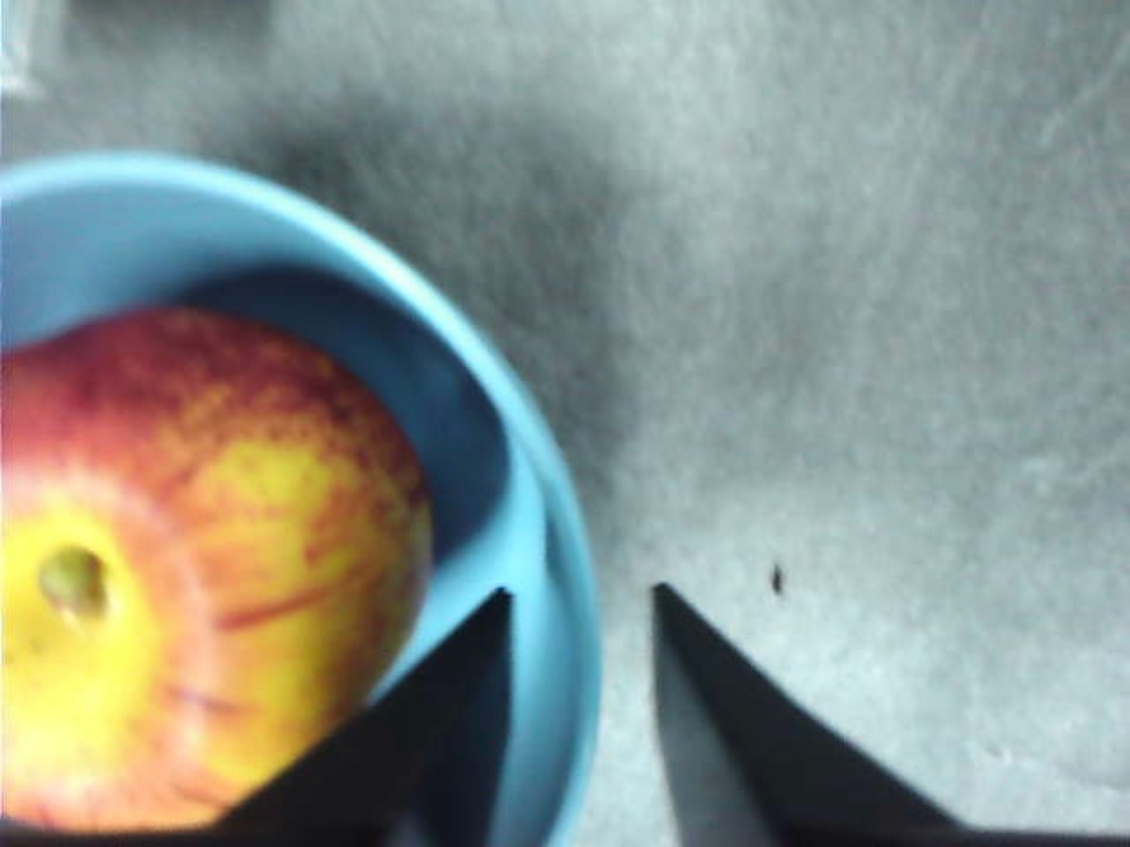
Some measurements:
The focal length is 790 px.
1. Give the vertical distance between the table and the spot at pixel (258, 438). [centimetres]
Its height is 5.6 cm.
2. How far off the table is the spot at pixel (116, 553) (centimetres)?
Its height is 6.5 cm.
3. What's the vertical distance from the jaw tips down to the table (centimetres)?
I'd estimate 3.0 cm.
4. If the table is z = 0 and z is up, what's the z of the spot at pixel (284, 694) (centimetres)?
It's 6.1 cm up.
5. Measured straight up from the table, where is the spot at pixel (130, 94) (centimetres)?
It's 0.0 cm up.
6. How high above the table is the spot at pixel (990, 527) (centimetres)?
Its height is 0.0 cm.
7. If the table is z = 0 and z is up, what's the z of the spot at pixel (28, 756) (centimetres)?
Its height is 6.5 cm.
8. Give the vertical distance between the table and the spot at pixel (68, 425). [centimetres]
It's 6.3 cm up.
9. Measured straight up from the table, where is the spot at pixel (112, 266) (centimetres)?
It's 4.0 cm up.
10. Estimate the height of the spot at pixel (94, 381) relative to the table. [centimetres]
Its height is 6.0 cm.
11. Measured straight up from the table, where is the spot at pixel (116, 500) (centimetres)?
Its height is 6.5 cm.
